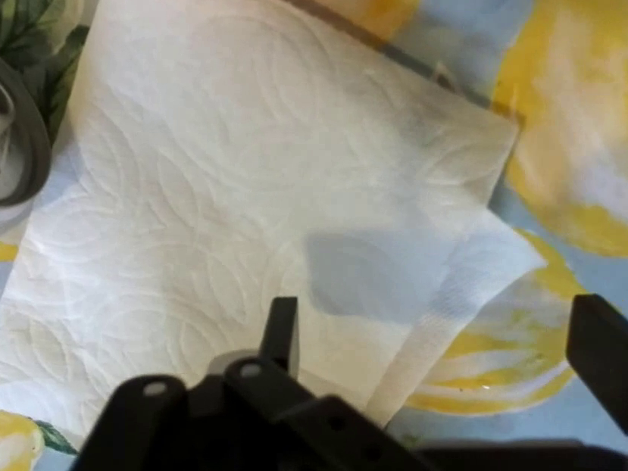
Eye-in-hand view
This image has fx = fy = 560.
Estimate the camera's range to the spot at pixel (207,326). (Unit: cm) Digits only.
20.3
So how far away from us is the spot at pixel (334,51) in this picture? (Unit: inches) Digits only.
6.6
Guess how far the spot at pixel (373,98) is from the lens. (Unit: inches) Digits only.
6.7
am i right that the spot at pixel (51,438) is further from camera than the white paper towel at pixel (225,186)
Yes
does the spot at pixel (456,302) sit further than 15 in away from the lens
No
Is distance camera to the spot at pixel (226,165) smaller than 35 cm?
Yes
